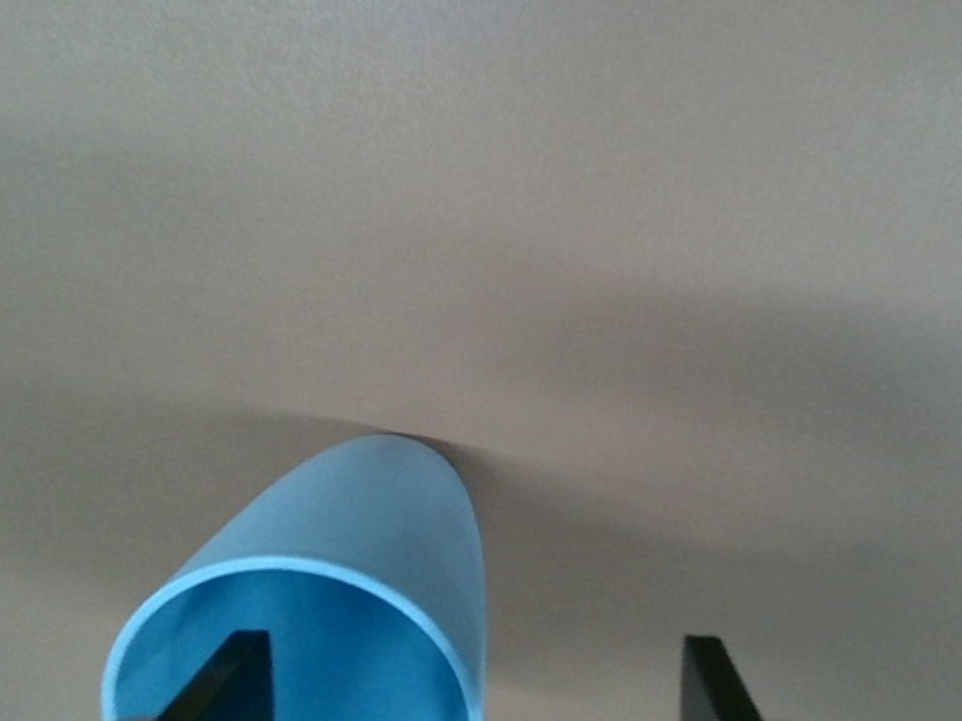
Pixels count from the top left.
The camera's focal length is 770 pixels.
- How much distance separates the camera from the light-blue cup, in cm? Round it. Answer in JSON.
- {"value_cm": 16}
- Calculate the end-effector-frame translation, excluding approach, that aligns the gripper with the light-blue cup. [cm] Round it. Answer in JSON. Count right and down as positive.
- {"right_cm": -3, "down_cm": -2}
